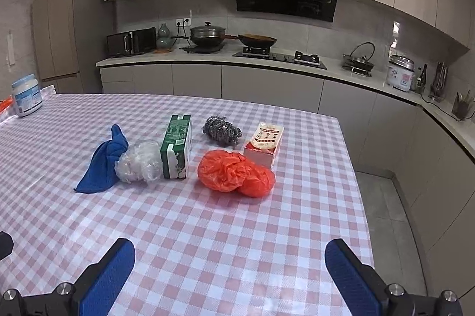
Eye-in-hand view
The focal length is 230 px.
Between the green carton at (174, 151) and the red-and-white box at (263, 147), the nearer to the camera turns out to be the green carton.
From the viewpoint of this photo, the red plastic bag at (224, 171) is 30 cm away.
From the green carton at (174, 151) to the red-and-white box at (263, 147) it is 14 cm.
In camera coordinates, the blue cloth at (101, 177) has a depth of 33 cm.
